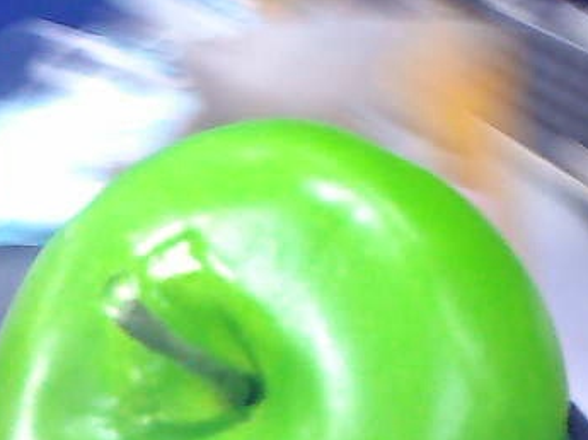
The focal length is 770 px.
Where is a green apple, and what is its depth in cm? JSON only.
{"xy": [278, 343], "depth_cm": 8.3}
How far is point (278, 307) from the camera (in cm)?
8.4
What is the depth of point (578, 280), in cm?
53.0
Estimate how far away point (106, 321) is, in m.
0.09
